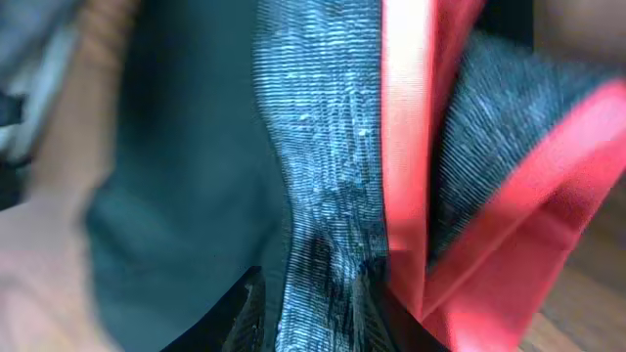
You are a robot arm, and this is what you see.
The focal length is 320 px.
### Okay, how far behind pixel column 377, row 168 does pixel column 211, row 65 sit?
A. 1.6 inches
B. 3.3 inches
B

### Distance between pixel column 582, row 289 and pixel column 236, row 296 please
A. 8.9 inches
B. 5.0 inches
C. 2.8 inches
B

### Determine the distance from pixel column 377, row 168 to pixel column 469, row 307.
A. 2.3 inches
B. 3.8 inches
A

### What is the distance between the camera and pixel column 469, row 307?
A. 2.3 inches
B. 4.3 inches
B

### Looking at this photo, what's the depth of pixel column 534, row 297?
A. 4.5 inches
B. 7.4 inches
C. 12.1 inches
A

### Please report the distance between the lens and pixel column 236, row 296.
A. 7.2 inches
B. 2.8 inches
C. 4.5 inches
B

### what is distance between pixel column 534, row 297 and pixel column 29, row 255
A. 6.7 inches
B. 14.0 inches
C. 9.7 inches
B

